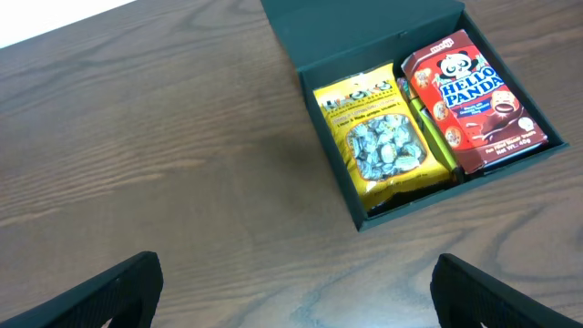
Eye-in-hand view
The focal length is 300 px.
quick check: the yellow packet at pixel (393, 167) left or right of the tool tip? Right.
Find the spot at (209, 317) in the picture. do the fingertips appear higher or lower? Higher.
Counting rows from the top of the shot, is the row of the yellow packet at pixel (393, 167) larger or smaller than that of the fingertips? Smaller.
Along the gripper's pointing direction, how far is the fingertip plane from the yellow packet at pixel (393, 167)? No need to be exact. 22 cm.
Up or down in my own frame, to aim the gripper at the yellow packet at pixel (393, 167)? Down.
